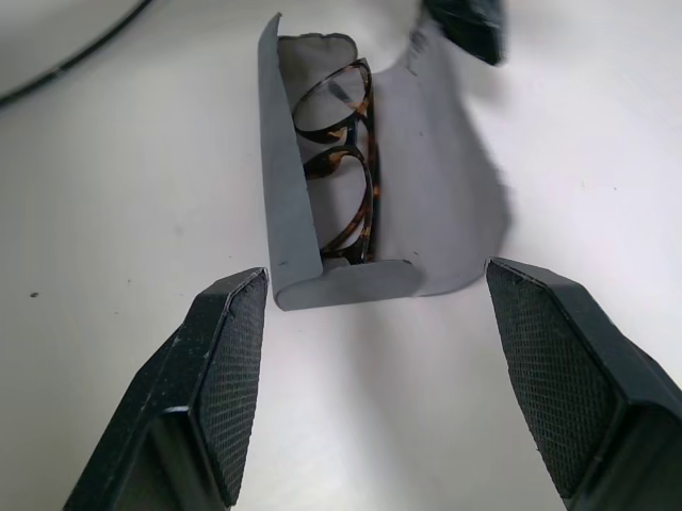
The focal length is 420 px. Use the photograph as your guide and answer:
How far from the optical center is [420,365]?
0.163 m

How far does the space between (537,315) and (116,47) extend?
0.916ft

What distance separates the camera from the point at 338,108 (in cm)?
22.2

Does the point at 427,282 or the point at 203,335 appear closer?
the point at 203,335

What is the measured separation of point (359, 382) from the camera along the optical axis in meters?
0.159

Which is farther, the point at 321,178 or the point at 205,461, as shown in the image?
the point at 321,178

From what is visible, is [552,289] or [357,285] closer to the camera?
[552,289]

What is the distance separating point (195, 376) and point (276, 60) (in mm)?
180

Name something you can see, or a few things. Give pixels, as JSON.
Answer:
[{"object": "glasses", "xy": [342, 157]}]

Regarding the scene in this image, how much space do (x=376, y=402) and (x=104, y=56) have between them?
0.247 meters

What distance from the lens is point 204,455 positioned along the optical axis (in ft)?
0.201

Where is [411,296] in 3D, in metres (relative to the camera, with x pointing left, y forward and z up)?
(-0.032, 0.180, -0.018)

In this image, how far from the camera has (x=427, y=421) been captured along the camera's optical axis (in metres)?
0.151

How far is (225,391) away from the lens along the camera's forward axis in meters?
0.069

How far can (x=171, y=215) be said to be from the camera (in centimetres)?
19.4

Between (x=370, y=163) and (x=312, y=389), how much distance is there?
11.5 centimetres

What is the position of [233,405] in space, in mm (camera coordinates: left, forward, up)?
(18, 72, -26)

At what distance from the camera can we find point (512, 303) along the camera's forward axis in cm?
8.8
